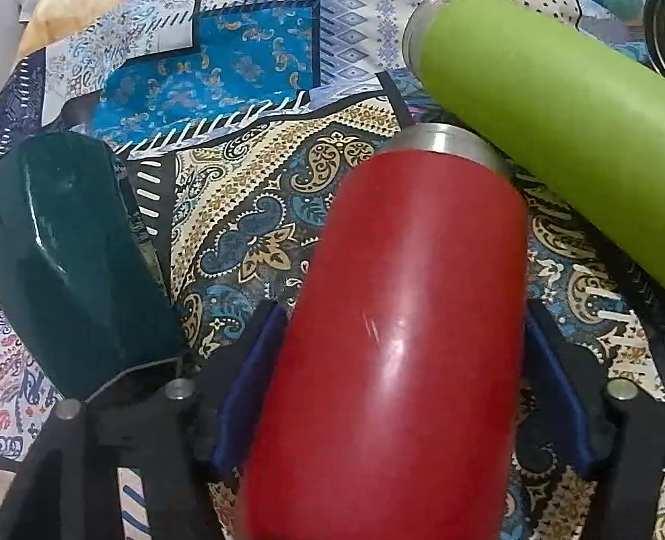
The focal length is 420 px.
- what is distance between point (595,363) and the patterned cloth seen at (240,198)
(a) 54.2 centimeters
(b) 28.5 centimeters
(c) 103.4 centimeters
(d) 14.9 centimeters
- (d)
- For the patterned cloth seen at (240,198) and the red cup seen at (395,359), which is farther from the camera?
(a) the red cup
(b) the patterned cloth
- (b)
- In this image, which is closer: point (659,118) or point (165,54)?
(a) point (165,54)
(b) point (659,118)
- (b)
- Which of point (414,68) or point (429,155) is the shorter distance from the camera?
(a) point (414,68)
(b) point (429,155)
- (b)
- Estimate depth: point (595,363).
(a) 7.9 centimeters
(b) 4.2 centimeters
- (a)
- Give the depth of point (480,226) relative to the camera.
(a) 9.4 centimeters
(b) 5.1 centimeters
- (a)
- What depth does the camera see point (613,157) at?
(a) 19.5 centimeters
(b) 10.3 centimeters
- (b)
- What distance separates point (613,157) from the red cup seen at (395,359)?
(a) 15.7 centimeters
(b) 9.3 centimeters
- (b)
